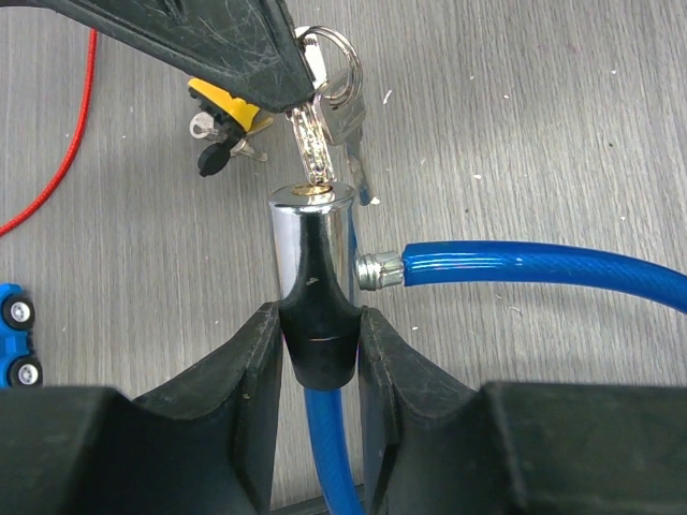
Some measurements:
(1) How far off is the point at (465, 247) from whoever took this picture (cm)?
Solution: I'd estimate 14.4 cm.
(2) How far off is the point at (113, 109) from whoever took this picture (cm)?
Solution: I'd estimate 35.4 cm.
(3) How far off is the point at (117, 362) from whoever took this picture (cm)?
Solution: I'd estimate 32.6 cm.
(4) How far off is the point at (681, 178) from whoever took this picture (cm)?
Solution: I'd estimate 24.4 cm.
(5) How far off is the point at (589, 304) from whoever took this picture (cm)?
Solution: I'd estimate 24.9 cm.
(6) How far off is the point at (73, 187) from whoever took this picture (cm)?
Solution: I'd estimate 35.7 cm.
